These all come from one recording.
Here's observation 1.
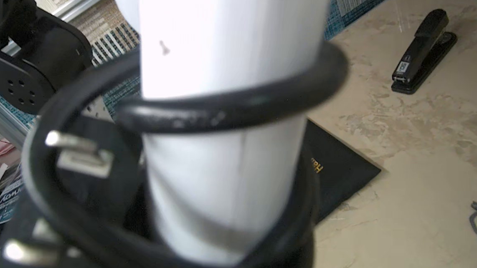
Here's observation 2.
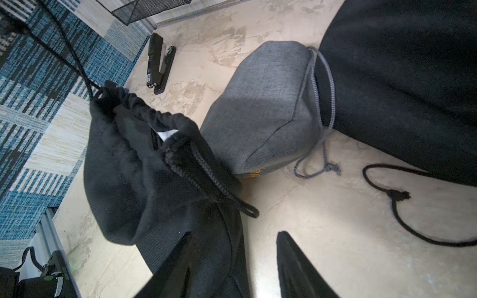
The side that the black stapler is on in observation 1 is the right.
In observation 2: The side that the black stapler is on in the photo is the left.
